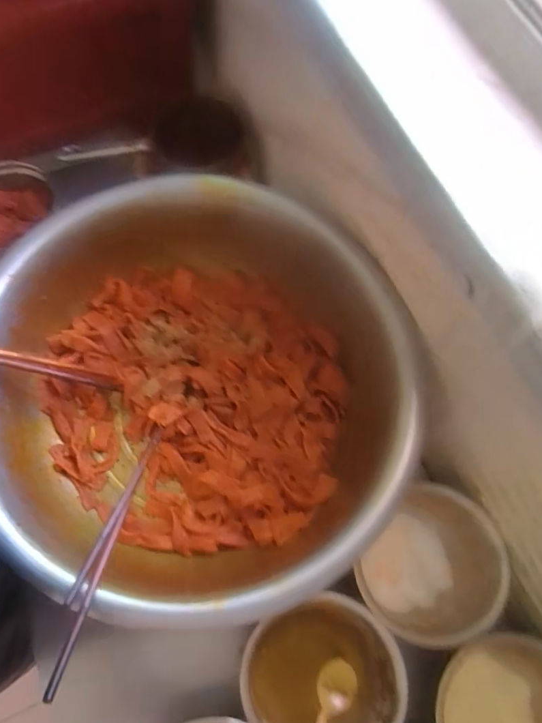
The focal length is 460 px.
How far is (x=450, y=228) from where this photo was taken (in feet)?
1.527

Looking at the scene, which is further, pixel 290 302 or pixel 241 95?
pixel 241 95

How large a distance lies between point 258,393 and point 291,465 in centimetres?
11.7

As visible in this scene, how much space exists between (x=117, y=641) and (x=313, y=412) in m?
0.491

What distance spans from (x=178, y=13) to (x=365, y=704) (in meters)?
1.001

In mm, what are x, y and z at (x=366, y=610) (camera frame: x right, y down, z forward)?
(113, 296, 528)

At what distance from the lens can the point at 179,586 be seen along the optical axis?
49.9 cm

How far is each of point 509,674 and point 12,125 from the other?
1.145 m

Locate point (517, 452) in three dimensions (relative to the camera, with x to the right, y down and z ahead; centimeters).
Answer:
(25.0, 9.8, 49.7)

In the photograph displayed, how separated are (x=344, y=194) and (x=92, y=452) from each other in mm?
500

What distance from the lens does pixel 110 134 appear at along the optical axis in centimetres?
83.7

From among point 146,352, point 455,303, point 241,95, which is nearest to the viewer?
point 455,303

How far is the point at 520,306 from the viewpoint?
1.419 ft

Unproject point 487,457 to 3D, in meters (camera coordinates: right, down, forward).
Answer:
(0.242, 0.113, 0.546)

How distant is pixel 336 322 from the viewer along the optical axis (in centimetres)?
71.4

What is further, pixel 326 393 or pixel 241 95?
pixel 241 95

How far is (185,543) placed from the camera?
1.968ft

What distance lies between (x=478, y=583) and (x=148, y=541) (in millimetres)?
426

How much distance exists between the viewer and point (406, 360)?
672 mm

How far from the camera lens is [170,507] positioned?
63.2 centimetres

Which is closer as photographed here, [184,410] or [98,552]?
[98,552]

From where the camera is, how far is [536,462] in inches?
18.88

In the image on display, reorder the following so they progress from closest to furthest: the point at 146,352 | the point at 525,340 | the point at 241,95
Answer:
the point at 525,340 → the point at 146,352 → the point at 241,95
